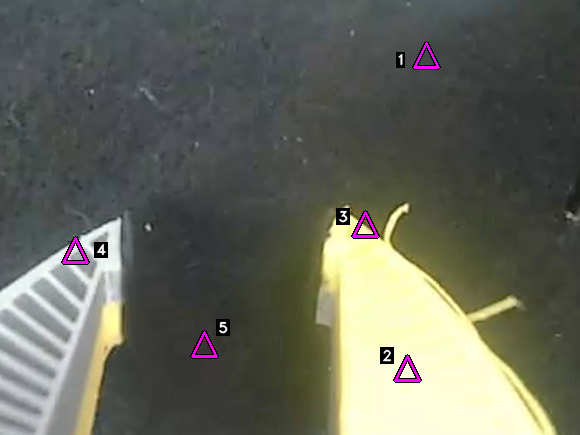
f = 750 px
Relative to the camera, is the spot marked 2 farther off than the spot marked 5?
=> nope
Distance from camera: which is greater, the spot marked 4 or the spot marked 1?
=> The spot marked 1, it's more distant.
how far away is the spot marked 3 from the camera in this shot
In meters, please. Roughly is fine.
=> It's about 0.14 m away.
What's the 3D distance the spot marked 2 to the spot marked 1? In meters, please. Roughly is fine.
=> roughly 0.06 m
